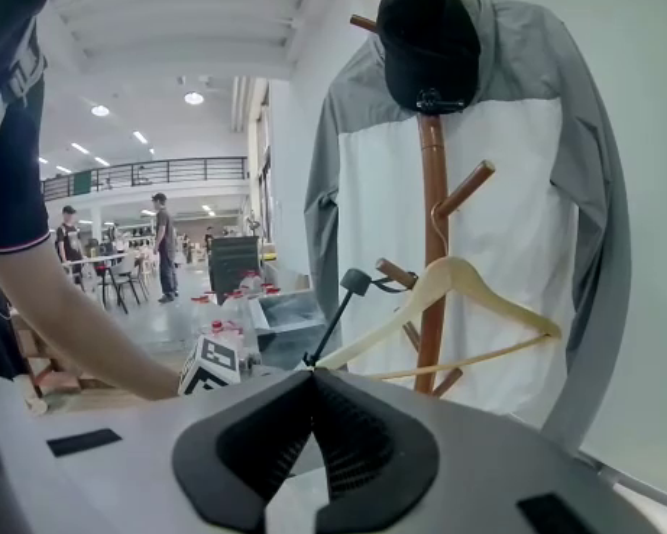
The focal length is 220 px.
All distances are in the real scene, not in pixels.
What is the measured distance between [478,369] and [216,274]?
2.150 metres

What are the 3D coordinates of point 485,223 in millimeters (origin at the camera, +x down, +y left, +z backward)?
(-60, -215, -276)

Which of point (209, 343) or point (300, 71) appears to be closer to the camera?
point (209, 343)

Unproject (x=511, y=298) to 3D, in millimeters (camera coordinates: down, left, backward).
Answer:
(47, -259, -273)

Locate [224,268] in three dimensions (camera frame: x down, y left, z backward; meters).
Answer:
(0.017, 1.062, -1.996)

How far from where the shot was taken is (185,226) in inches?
149.19

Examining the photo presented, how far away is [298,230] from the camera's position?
1.998 meters

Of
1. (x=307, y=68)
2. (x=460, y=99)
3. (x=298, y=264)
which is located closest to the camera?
(x=460, y=99)

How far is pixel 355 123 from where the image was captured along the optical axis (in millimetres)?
385

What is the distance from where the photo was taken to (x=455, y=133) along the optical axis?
0.278m

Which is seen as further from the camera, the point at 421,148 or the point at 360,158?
the point at 360,158

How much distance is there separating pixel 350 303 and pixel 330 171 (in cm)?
26.8

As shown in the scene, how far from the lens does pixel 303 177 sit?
174.5 cm

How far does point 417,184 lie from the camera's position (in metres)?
0.347

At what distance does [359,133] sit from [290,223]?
6.360 feet

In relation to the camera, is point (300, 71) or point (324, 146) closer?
point (324, 146)

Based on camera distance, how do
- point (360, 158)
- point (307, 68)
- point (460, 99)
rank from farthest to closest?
point (307, 68) → point (360, 158) → point (460, 99)

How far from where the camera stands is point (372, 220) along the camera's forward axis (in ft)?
1.303

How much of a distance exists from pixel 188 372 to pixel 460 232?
1.351 feet

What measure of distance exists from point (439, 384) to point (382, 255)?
10.28 inches

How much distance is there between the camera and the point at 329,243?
1.454ft

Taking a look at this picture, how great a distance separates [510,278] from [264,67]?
234.5 cm

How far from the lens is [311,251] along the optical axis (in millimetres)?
454
